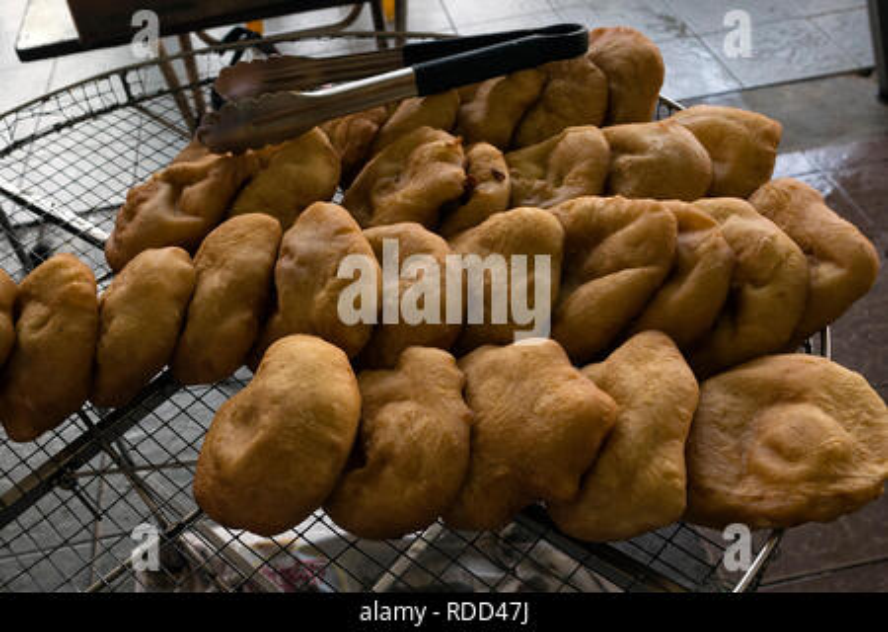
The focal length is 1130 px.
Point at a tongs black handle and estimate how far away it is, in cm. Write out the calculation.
Location: (492, 56)
Opposite edges: (413, 70), (587, 36)
Apparent span = sqrt((587 - 413)**2 + (70 - 36)**2) = 177 px
Real span ~ 11.3 cm
Distance from the camera = focal length * real span / apparent span = 1130 * 11.3 / 177 = 72.1 cm
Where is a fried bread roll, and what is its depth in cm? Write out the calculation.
Location: (636, 445)
Opposite edges: (610, 540), (666, 336)
Apparent span = sqrt((666 - 610)**2 + (540 - 336)**2) = 212 px
Real span ~ 10.8 cm
Distance from the camera = focal length * real span / apparent span = 1130 * 10.8 / 212 = 57.6 cm
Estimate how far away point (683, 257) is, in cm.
62.9
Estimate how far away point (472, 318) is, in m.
0.631
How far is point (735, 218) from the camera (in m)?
0.644
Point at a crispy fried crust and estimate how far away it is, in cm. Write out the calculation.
Location: (405, 447)
Opposite edges: (373, 538), (439, 350)
Apparent span = sqrt((439 - 373)**2 + (538 - 350)**2) = 199 px
Real span ~ 10.3 cm
Distance from the camera = focal length * real span / apparent span = 1130 * 10.3 / 199 = 58.5 cm
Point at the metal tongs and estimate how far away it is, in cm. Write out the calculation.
Location: (368, 83)
Opposite edges: (202, 123), (585, 32)
Apparent span = sqrt((585 - 202)**2 + (123 - 32)**2) = 394 px
Real span ~ 25.0 cm
Distance from the camera = focal length * real span / apparent span = 1130 * 25.0 / 394 = 71.7 cm
